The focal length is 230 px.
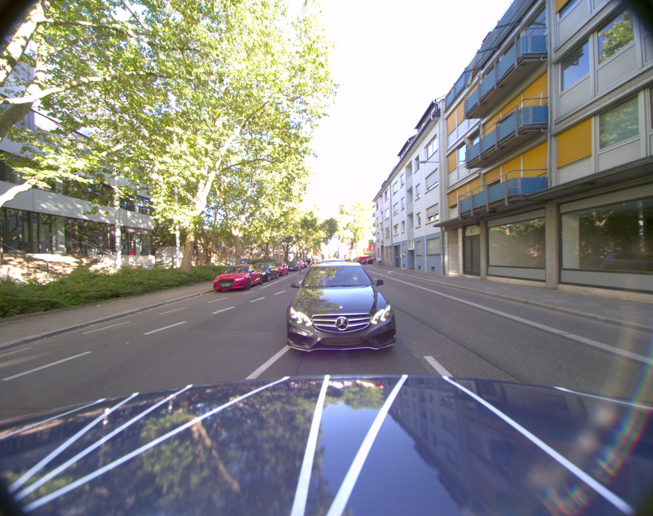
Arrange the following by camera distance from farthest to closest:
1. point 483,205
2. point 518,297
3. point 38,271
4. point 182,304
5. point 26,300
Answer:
point 38,271
point 483,205
point 182,304
point 518,297
point 26,300

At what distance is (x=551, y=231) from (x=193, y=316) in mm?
13474

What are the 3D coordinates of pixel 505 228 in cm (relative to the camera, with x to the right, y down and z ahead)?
(959, -171, 1241)

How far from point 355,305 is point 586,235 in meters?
16.5

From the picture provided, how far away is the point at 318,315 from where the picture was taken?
3.59m

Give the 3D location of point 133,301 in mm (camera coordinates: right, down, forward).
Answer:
(-8334, 1769, 9814)

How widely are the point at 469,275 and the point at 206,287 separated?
16618mm

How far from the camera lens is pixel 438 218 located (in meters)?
18.7

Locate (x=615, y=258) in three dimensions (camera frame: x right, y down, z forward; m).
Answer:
(15.90, -0.12, 12.68)

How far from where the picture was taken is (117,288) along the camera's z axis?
378 inches

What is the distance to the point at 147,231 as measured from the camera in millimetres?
27011

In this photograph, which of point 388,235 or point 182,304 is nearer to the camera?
point 182,304

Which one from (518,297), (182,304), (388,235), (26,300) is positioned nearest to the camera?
(26,300)

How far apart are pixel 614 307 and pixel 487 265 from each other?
20.6 feet

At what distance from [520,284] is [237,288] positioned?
13.7 meters

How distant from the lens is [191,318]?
7.21 metres

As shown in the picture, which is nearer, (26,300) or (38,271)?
(26,300)

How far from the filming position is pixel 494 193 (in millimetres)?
10075

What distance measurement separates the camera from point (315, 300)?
418 centimetres

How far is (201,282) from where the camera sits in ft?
50.0

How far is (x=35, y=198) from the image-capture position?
16766 millimetres

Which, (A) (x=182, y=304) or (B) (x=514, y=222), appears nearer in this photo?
(A) (x=182, y=304)

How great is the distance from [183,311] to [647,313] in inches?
540
